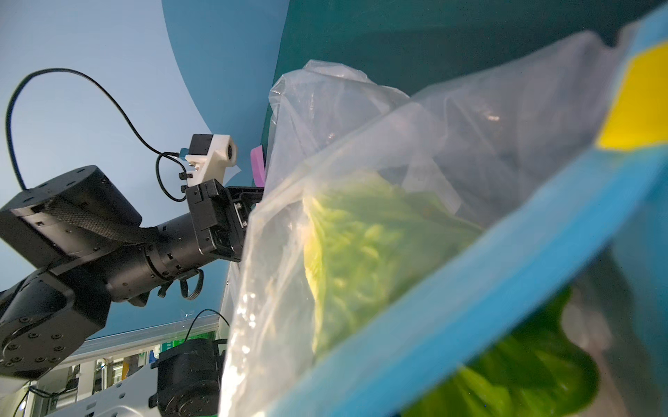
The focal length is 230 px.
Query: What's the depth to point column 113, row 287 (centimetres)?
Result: Depth: 22.1 centimeters.
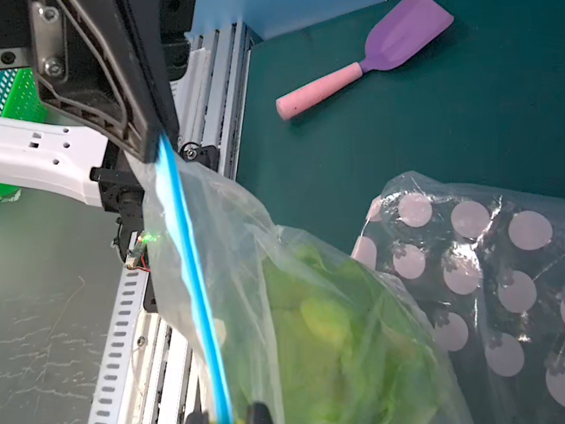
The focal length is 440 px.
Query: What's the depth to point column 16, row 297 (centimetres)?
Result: Depth: 58.4 centimeters.
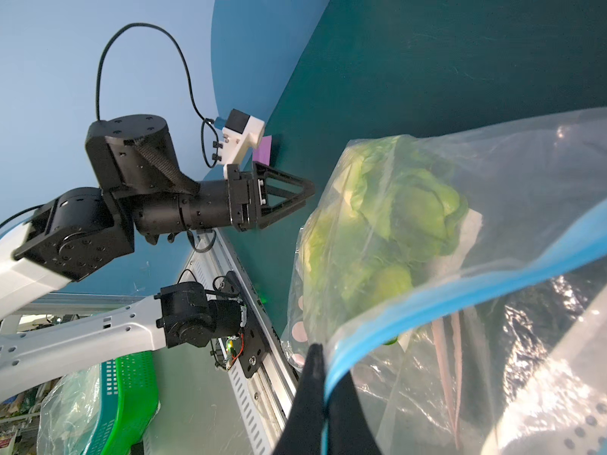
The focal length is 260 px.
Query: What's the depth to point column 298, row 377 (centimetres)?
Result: Depth: 40.8 centimeters.
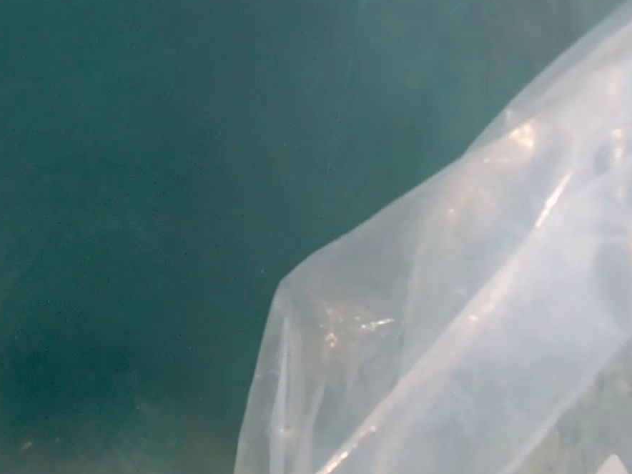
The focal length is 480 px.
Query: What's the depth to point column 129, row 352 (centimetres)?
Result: Depth: 10.9 centimeters.
